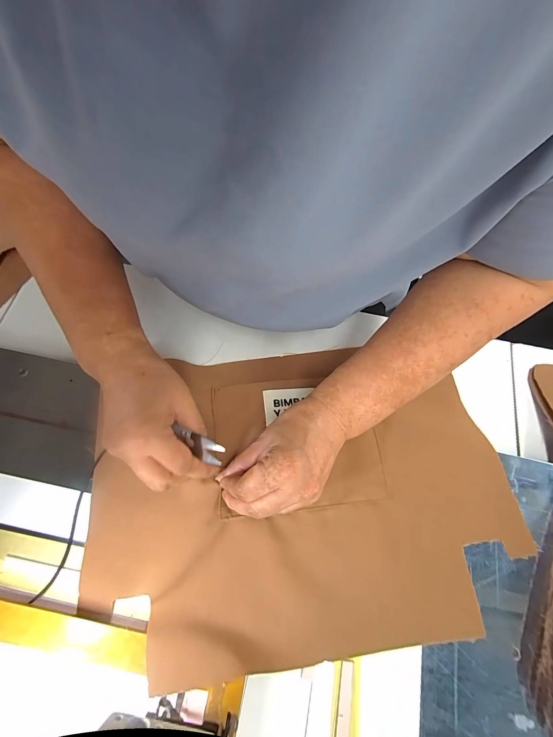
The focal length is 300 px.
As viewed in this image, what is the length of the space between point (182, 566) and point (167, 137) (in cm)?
30.6

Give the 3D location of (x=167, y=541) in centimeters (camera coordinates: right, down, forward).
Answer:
(-9.7, 15.3, 26.4)

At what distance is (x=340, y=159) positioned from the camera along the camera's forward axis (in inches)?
5.19

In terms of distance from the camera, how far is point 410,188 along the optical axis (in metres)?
0.14

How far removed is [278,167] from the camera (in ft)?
0.47

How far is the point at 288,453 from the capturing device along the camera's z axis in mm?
232

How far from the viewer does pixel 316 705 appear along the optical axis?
23.8 centimetres

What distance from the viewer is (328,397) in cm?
27.0

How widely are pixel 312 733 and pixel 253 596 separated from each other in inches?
4.12

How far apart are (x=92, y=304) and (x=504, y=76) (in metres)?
0.28

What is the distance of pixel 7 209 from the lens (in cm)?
23.6

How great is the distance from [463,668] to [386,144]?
38.7cm

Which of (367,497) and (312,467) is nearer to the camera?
(312,467)

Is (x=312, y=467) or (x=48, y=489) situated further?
(x=48, y=489)

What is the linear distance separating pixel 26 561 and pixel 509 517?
1.490 ft

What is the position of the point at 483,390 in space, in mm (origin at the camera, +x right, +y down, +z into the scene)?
(277, 29, 397)

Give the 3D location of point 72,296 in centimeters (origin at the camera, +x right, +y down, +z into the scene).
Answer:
(-16.7, -5.9, 24.4)

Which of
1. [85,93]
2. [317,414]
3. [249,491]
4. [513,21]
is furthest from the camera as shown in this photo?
[317,414]

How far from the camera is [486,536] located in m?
0.28

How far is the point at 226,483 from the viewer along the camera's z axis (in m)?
0.26

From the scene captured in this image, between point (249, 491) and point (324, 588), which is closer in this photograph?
point (249, 491)

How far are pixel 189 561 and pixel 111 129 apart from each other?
0.30 metres

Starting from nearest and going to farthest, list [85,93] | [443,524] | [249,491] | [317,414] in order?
[85,93]
[249,491]
[317,414]
[443,524]
